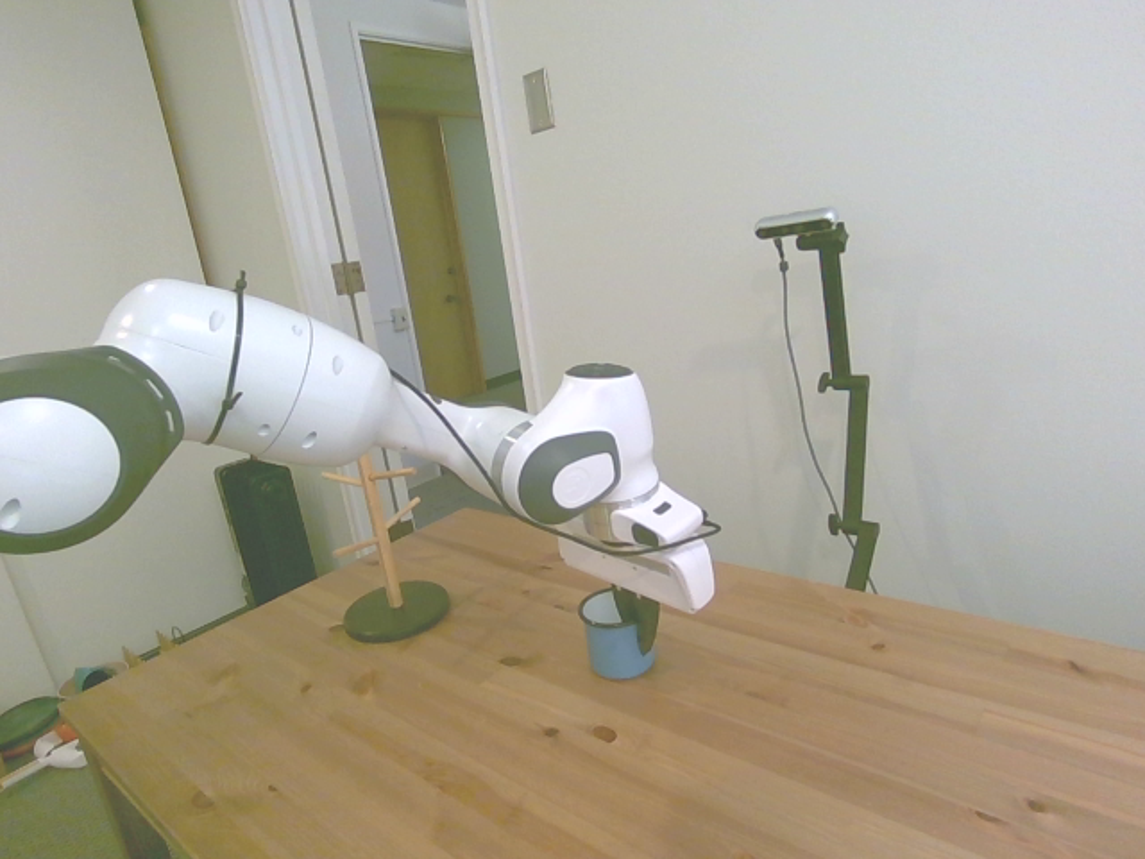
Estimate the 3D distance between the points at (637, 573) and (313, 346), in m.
0.42
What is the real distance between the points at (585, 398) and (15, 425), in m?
0.43
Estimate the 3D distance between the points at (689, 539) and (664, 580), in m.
0.05
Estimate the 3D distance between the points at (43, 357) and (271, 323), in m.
0.13
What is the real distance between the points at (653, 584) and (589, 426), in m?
0.20
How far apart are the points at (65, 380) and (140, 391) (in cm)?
3.9
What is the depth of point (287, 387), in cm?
46.9
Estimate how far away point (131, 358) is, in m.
0.40
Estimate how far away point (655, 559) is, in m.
0.73
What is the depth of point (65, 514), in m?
0.36
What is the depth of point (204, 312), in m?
0.45
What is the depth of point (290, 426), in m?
0.48
